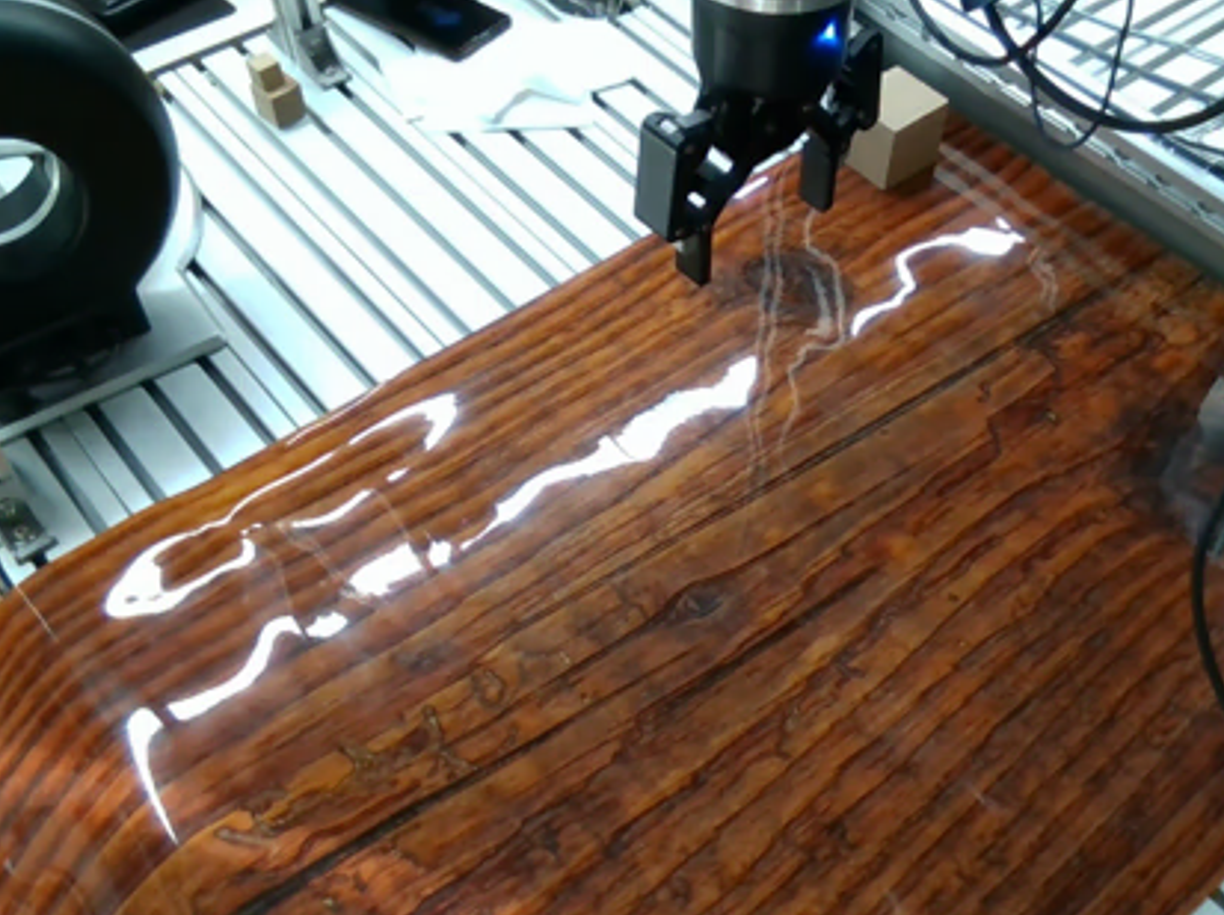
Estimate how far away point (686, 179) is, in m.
0.656
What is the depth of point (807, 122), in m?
0.691
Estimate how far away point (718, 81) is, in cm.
63.8
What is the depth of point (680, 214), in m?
0.669
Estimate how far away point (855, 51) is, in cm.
69.6
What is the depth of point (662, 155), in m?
0.647
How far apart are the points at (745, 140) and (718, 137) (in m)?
0.015
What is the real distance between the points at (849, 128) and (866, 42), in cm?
5.2
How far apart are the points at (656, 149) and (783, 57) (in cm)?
7.4
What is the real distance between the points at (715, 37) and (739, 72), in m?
0.019
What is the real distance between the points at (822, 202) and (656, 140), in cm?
14.2
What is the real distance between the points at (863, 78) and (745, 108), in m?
0.084
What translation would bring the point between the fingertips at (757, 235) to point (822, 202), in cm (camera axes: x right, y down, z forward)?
3.6, -2.0, 1.2
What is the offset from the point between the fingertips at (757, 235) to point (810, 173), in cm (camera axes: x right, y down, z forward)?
2.9, -3.5, 0.6
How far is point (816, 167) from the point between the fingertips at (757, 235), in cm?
4.9
